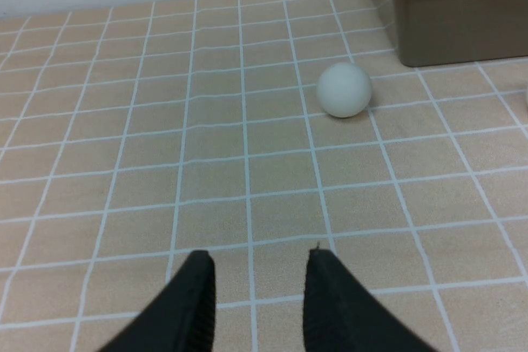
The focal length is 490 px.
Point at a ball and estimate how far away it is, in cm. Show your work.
Position in the image: (343, 89)
Opposite edges: (316, 90), (372, 90)
Apparent span = 372 - 316 = 56 px
Physical span ≈ 4.0 cm
Depth = focal length * physical span / apparent span = 490 * 4.0 / 56 = 35.0 cm
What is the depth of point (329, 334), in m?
0.093
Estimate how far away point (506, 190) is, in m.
0.305
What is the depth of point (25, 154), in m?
0.379
